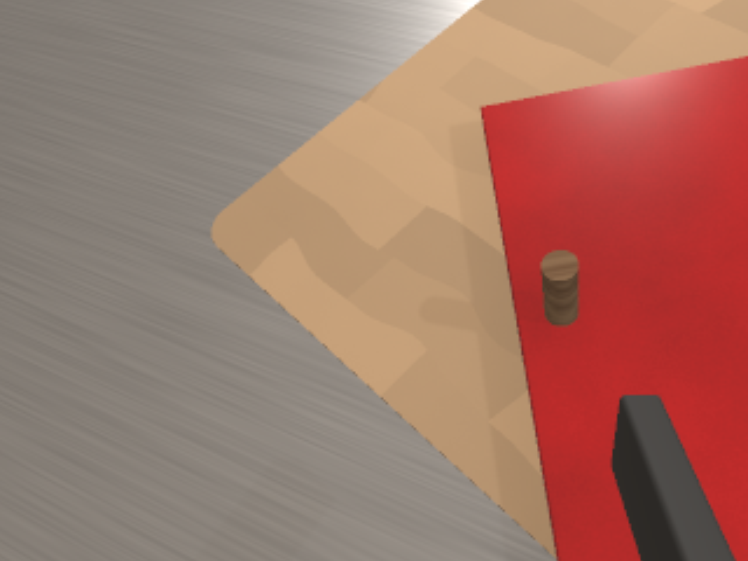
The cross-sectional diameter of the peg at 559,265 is 9mm.
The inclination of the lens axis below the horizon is 54°.
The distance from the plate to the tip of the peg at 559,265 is 21mm.
